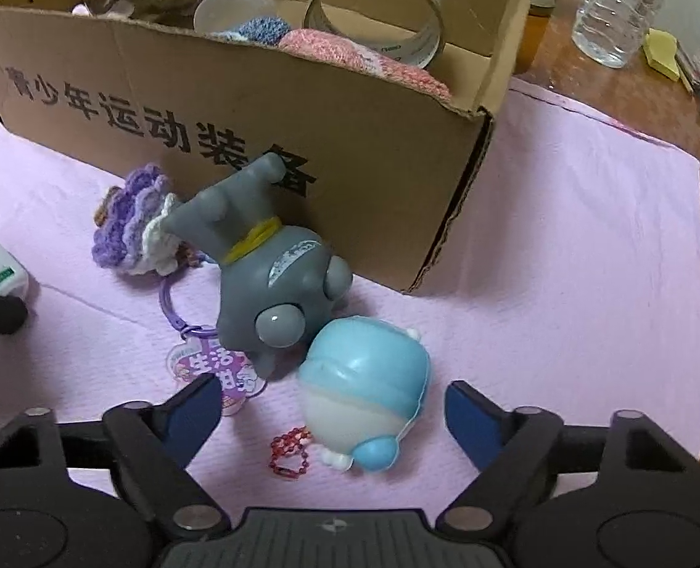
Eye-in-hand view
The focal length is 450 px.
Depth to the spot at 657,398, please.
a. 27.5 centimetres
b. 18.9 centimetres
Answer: b
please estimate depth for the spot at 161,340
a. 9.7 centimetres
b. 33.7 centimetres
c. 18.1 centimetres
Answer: c
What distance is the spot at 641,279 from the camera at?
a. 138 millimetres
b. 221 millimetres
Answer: b
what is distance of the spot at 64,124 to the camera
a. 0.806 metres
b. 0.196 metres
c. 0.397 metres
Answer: b
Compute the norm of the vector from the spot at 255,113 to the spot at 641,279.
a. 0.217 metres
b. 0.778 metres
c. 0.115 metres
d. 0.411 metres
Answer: a
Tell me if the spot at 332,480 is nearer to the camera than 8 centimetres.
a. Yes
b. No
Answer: b
